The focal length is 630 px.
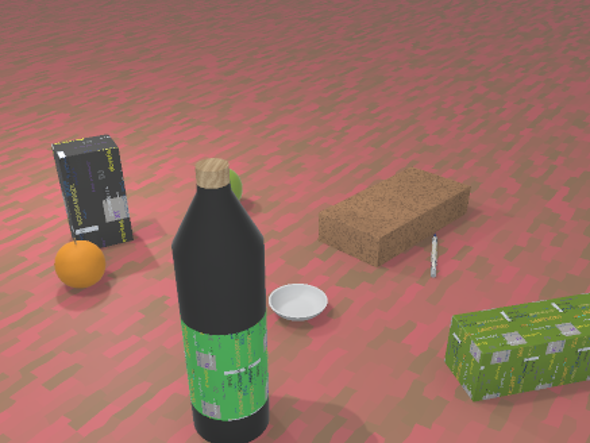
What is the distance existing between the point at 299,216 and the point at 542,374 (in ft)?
1.723

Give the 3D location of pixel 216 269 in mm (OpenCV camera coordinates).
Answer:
(-70, 43, 562)

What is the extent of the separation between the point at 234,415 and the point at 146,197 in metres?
0.658

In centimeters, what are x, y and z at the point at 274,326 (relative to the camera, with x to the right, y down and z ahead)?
(-2.8, 14.3, 86.1)

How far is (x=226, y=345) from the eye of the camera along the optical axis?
60.3cm

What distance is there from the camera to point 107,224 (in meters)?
1.035

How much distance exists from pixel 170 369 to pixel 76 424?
13.5cm

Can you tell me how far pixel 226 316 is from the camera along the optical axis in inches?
23.12

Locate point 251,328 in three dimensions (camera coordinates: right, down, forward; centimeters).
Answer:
(-4.2, 10.4, 60.9)

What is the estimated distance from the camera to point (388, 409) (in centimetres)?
72.2

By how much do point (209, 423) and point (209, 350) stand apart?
104 mm

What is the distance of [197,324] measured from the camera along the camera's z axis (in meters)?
0.597

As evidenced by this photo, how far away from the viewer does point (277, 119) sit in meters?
1.597

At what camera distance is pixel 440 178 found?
115.2cm

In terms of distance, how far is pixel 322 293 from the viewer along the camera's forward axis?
2.942 ft

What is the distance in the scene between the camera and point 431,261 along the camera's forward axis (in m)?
1.000
